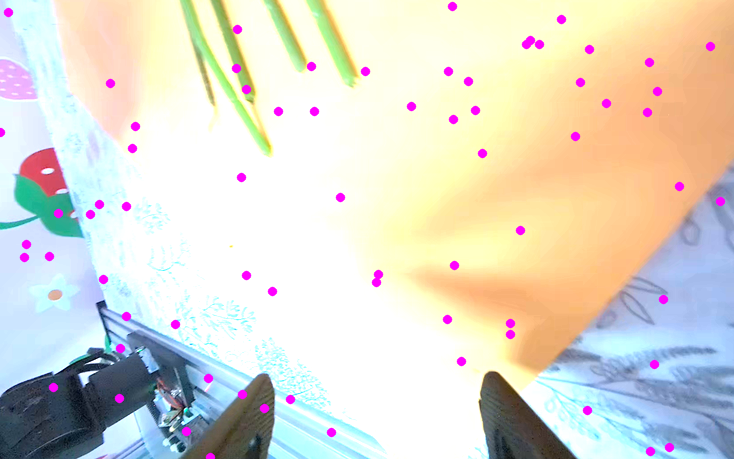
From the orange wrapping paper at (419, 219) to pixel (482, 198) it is 2.7 cm.
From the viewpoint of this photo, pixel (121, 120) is 30.1 cm away.
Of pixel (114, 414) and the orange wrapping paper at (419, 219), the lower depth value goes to the orange wrapping paper at (419, 219).
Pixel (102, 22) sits 27.2 cm from the camera.
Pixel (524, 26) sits 8.2 cm from the camera.
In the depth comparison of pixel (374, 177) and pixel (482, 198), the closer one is pixel (482, 198).
